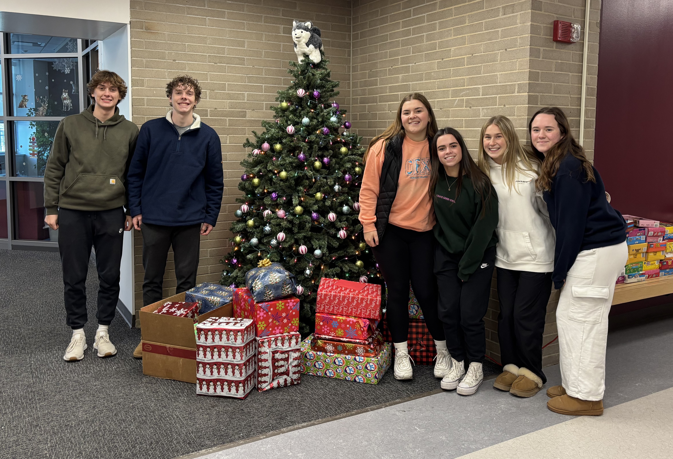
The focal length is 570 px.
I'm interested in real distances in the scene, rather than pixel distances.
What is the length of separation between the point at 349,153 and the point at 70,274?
6.53 ft

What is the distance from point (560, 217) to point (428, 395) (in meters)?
1.20

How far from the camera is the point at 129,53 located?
159 inches

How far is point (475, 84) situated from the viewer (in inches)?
144

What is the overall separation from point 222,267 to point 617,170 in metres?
3.07

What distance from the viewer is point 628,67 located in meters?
3.96

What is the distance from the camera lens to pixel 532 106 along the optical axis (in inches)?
132

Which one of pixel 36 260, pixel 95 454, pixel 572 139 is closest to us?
pixel 95 454

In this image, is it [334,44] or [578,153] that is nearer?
[578,153]

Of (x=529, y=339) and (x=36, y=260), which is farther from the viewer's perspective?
(x=36, y=260)

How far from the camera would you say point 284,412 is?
115 inches

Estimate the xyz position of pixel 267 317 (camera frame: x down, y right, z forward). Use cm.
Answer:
(49, -39, 318)

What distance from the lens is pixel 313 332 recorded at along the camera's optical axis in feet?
12.9

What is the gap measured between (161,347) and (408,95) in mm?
2154

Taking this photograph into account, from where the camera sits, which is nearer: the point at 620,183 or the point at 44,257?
the point at 620,183

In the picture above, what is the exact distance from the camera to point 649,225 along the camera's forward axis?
3971 mm

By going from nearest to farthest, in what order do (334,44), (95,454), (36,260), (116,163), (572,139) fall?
1. (95,454)
2. (572,139)
3. (116,163)
4. (334,44)
5. (36,260)

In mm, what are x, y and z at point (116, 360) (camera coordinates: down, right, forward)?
(834, -1396, 3594)

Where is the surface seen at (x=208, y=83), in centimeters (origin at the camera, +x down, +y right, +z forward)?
(-112, -98, 433)

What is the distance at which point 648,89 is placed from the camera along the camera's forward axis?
4105 millimetres

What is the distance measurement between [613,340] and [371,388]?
2.03 meters

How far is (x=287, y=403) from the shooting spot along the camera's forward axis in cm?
303

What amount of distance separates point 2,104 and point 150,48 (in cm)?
461
